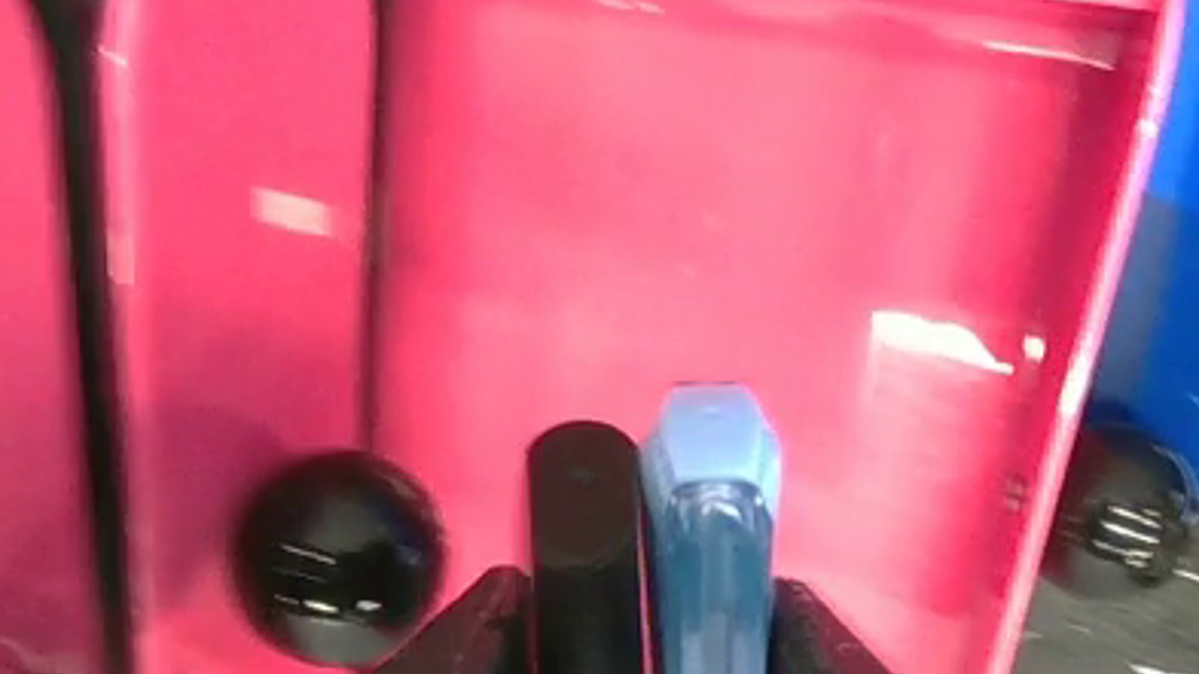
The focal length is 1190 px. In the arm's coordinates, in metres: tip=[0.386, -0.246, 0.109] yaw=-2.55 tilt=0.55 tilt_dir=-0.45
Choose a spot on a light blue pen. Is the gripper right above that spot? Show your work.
Light blue pen: pixel (709, 458)
Spot straight below the gripper: (654, 595)
Error right in the image ≈ 0.011 m
Error up in the image ≈ 0.027 m
Image right, in the arm's axes = (cos(yaw), sin(yaw)) = (cos(-2.55), sin(-2.55)) = (-0.830, -0.558)
Image up, in the arm's axes = (-sin(yaw), cos(yaw)) = (0.558, -0.830)
Move = error right × image right + error up × image up = 0.011 × (-0.830, -0.558) + 0.027 × (0.558, -0.830) = (0.006, -0.029) m
New position = tip + move = (0.386, -0.246) + (0.006, -0.029) = (0.392, -0.275) m
Length of the move = √(0.006² + (-0.029)²) = 0.030 m
Lined up (within 0.02 m)? 0.030 ≥ 0.02, so no
